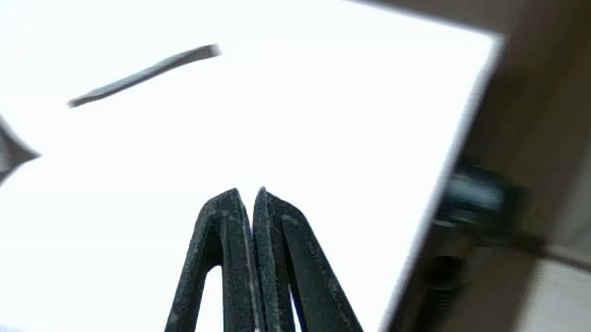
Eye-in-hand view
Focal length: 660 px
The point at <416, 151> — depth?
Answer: 27.5cm
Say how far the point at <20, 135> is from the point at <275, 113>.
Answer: 12.2cm
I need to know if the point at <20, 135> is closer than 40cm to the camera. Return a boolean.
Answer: true
